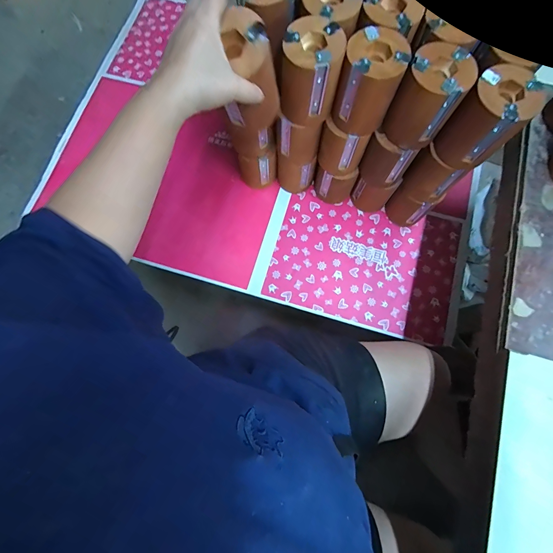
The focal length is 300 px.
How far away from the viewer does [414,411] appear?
435mm

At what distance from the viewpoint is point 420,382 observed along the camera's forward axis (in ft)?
1.45

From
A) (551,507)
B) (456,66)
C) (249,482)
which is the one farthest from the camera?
(456,66)

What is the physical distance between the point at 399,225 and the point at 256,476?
0.58 meters

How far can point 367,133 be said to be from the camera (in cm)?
45.1

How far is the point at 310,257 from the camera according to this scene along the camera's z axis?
2.009 feet

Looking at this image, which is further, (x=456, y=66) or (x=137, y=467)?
(x=456, y=66)

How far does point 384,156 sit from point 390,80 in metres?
0.11

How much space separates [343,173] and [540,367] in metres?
0.40

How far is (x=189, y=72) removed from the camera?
0.832 feet

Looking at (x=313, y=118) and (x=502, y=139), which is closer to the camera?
(x=502, y=139)

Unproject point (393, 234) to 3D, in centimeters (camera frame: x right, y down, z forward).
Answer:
(24.7, -8.8, 62.3)

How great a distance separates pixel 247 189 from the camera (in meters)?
0.66

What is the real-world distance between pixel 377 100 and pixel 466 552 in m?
0.53

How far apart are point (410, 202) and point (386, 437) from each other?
403 mm

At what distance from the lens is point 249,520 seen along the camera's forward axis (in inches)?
5.39

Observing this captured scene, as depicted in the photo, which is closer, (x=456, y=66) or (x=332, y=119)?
(x=456, y=66)

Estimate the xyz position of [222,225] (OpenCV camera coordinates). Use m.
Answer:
(-0.118, -0.111, 0.641)

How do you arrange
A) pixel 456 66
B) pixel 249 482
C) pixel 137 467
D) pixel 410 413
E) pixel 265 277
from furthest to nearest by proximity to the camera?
1. pixel 265 277
2. pixel 410 413
3. pixel 456 66
4. pixel 249 482
5. pixel 137 467

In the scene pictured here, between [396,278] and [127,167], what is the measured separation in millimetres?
517

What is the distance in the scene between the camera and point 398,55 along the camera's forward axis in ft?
1.19

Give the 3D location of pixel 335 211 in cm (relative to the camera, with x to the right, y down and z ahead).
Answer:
(12.6, -14.0, 63.7)

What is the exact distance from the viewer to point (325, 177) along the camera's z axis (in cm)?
57.3
